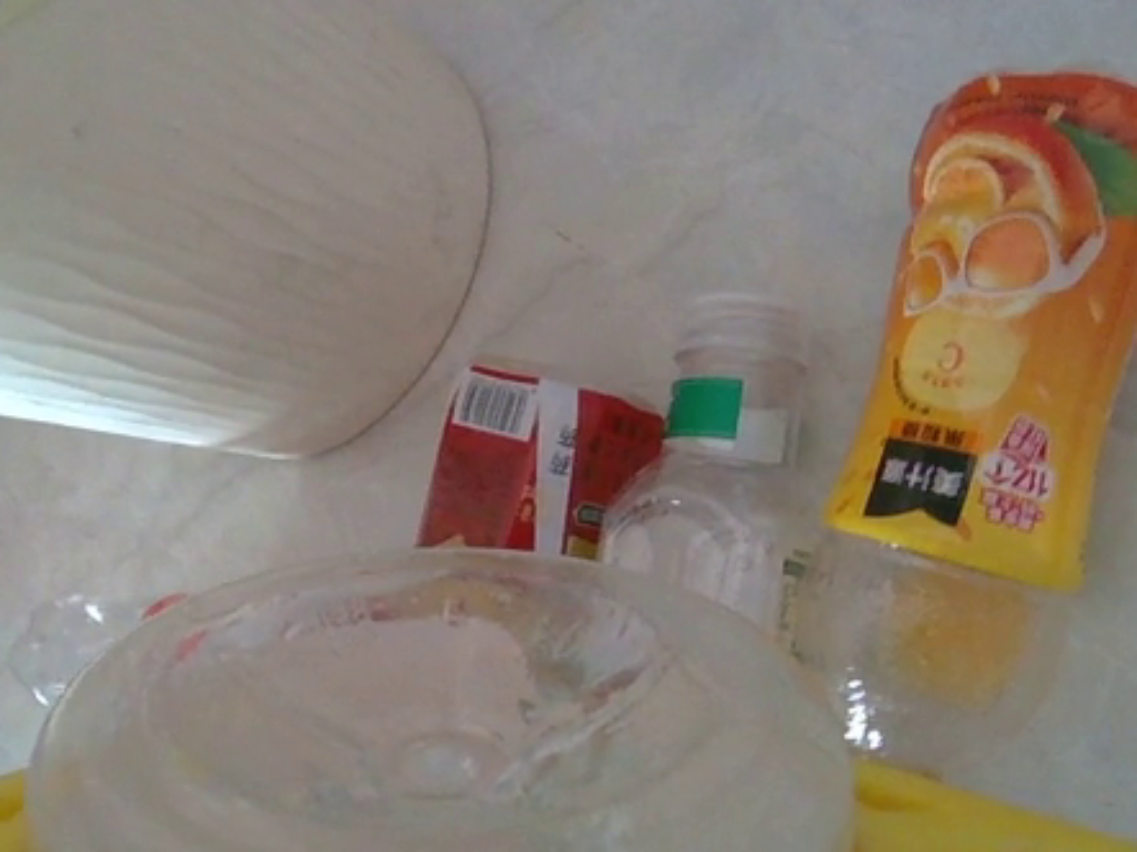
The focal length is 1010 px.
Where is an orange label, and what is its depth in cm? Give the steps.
Pixel: (1053, 178)
Edges: (947, 558), (1079, 75)
Size in pixels = sqrt((1079 - 947)^2 + (558 - 75)^2) = 501 px
True size: about 12.2 cm
Distance = focal length * true size / size in pixels = 1010 * 12.2 / 501 = 24.6 cm
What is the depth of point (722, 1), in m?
0.387
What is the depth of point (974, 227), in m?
0.248
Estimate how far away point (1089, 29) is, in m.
0.298
